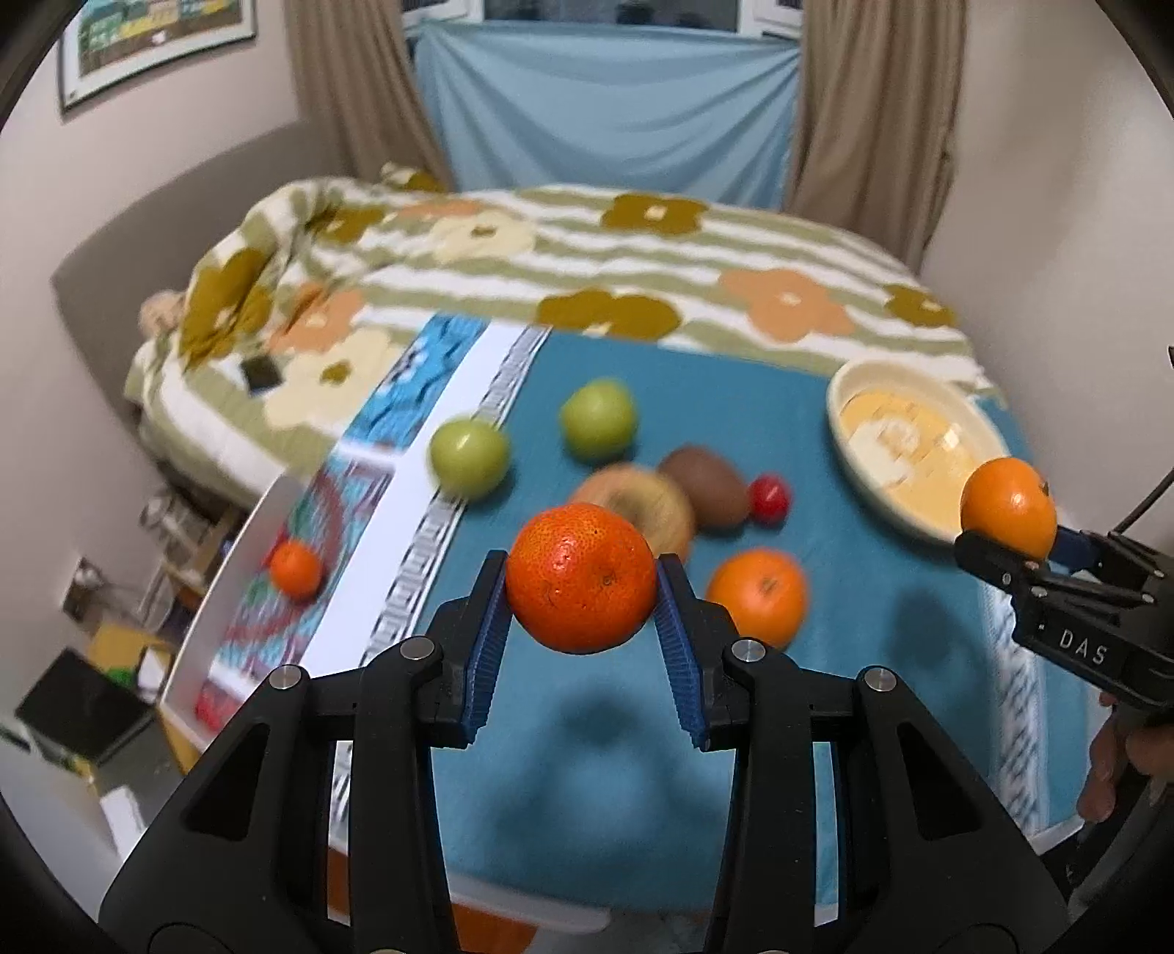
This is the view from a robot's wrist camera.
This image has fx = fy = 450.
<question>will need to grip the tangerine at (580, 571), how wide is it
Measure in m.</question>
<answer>0.035 m</answer>
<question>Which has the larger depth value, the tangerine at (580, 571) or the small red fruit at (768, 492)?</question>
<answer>the small red fruit</answer>
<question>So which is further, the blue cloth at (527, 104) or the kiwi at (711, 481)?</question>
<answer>the blue cloth</answer>
